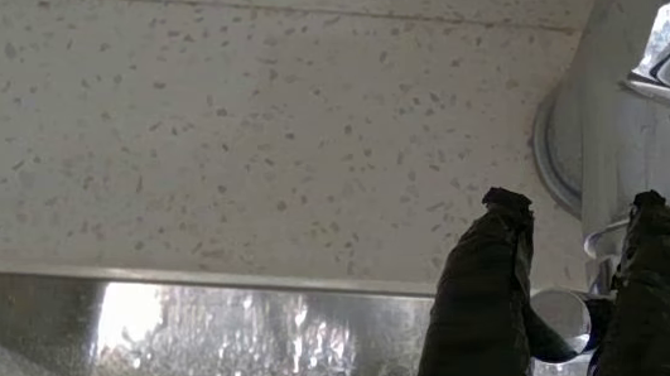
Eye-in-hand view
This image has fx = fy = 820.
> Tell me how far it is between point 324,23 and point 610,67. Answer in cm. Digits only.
11
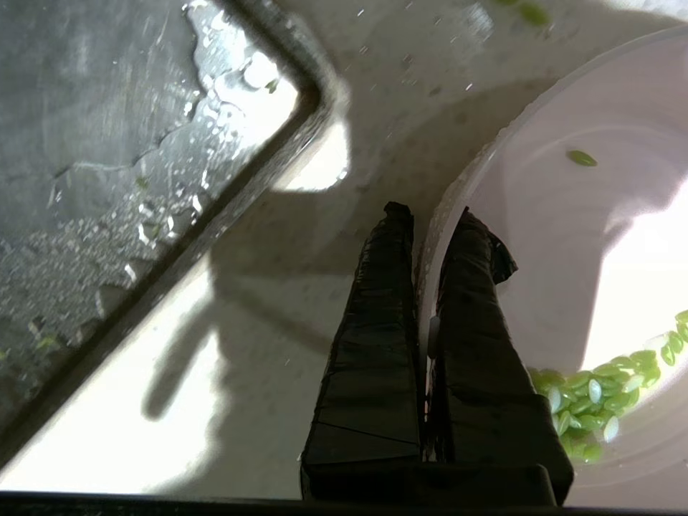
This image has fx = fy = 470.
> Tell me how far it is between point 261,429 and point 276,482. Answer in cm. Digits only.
3
